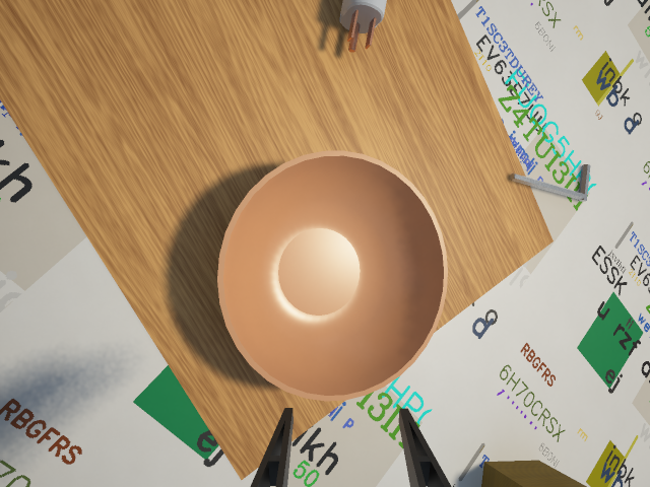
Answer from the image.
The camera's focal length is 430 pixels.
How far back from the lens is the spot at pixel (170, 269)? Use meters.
0.252 m.
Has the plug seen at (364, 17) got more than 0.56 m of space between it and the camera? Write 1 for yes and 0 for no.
0
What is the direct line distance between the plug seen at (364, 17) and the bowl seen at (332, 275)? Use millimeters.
167 mm.
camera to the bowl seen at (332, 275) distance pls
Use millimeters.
285 mm.
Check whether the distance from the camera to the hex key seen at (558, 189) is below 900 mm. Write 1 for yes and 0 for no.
1
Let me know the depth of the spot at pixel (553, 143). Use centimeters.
36.4 cm.
